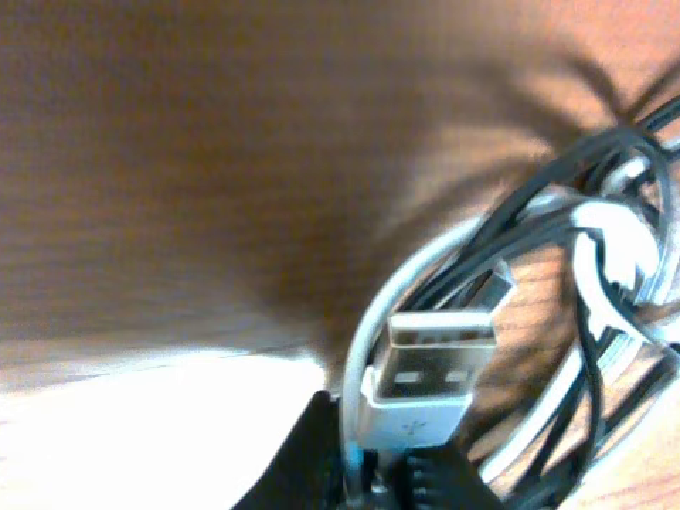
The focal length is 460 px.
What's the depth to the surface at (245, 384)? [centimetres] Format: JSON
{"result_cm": 10.5}
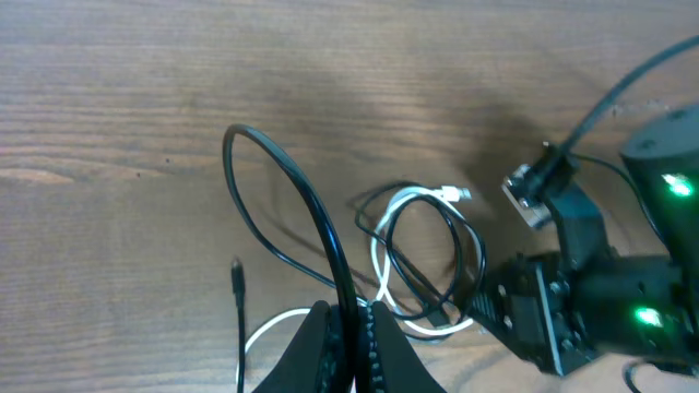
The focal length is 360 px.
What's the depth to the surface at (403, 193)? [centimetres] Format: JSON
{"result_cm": 33.3}
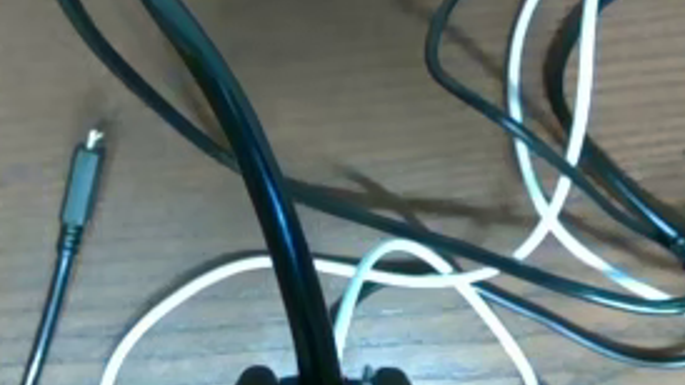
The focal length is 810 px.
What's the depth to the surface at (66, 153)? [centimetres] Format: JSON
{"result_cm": 23.5}
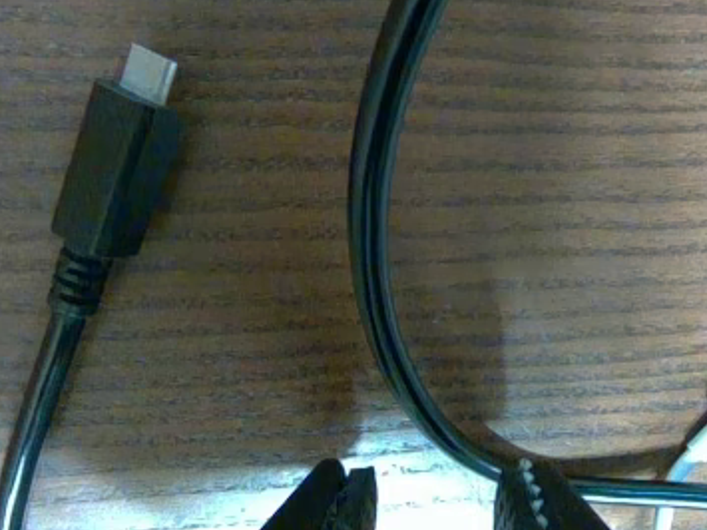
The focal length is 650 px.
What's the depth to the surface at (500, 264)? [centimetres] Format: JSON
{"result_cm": 10.1}
